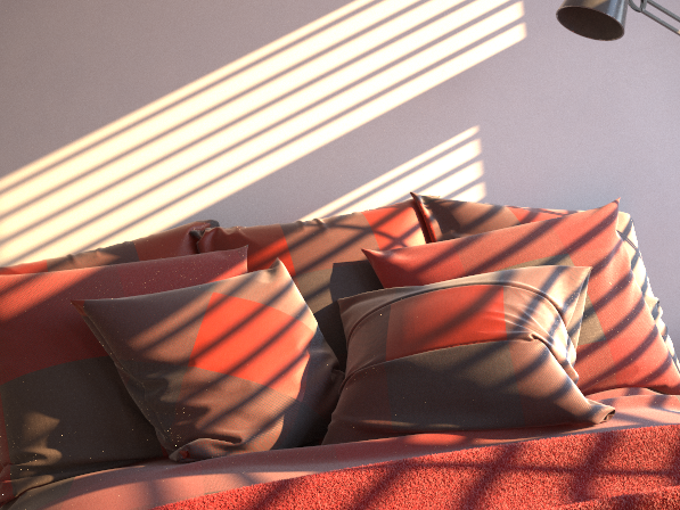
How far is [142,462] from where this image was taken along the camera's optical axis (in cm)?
236

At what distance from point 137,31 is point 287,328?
3.79 feet

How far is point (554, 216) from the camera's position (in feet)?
9.97

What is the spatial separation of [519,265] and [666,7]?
4.18 ft

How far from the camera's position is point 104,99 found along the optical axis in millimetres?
3065

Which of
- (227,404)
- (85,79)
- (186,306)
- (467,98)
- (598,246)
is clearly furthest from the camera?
(467,98)

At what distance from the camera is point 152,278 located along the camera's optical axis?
2619 millimetres

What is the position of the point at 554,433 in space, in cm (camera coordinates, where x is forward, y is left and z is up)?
(214, -45, -38)

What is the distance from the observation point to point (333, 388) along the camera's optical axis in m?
2.42

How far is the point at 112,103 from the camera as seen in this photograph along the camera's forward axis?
3069 millimetres

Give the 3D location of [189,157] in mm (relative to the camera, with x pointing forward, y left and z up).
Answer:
(3115, 463, 301)

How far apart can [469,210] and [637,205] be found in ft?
2.34

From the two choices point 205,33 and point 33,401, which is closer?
point 33,401

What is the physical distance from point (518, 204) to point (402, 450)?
1.39 metres

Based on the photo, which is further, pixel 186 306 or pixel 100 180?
pixel 100 180

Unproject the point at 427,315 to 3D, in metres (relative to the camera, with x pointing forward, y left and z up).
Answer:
(2.33, -0.20, -0.14)

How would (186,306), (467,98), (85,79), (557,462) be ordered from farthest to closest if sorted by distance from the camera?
1. (467,98)
2. (85,79)
3. (186,306)
4. (557,462)

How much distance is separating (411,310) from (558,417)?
44 cm

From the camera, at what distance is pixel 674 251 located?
3405mm

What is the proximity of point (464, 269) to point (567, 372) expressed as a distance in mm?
488

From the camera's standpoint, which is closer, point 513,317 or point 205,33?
point 513,317

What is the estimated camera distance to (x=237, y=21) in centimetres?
312

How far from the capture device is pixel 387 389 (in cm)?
222
